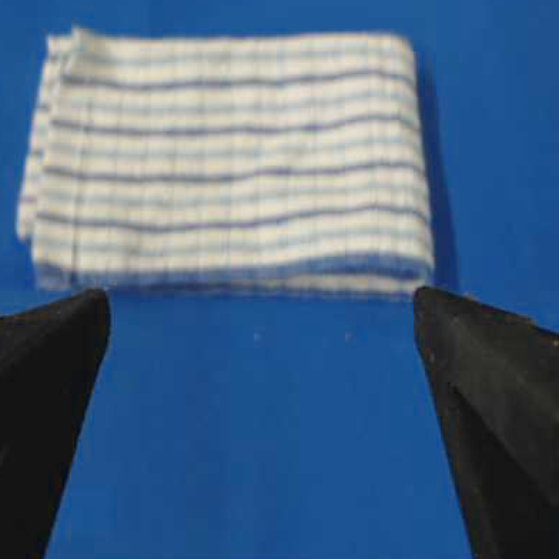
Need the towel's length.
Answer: At its longest, the towel measures roughly 19.0 cm.
